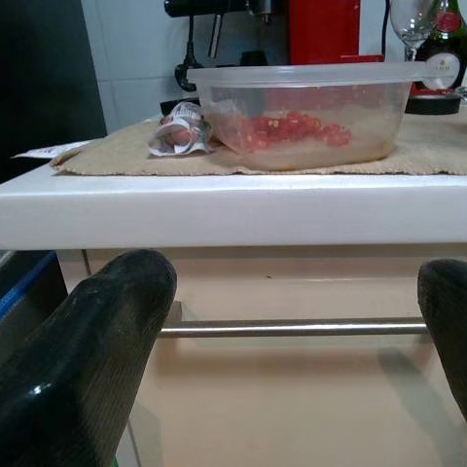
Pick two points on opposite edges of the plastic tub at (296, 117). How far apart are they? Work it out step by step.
Actual span ≈ 13.3 cm
Edge pixels: (208, 120), (403, 114)
Span in the image = √((403 − 208)² + (120 − 114)²) = 195 px
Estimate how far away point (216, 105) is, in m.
0.258
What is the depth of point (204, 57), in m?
0.660
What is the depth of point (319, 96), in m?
0.223
